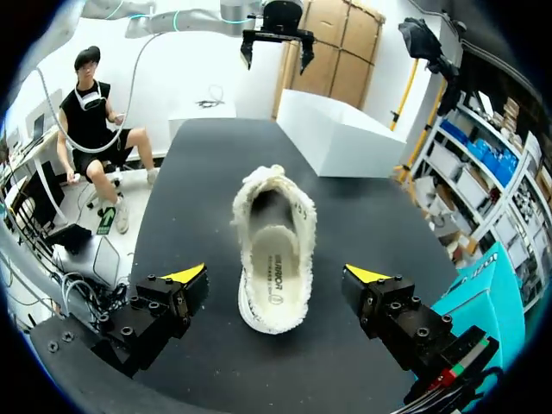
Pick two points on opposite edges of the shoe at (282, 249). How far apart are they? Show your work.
Actual size: about 7.6 cm
Edge pixels: (240, 246), (313, 252)
Size in pixels = sqrt((313 - 240)^2 + (252 - 246)^2) = 73 px
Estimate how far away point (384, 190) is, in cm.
46.2
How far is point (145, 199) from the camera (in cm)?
118.1
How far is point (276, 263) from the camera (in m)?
0.211
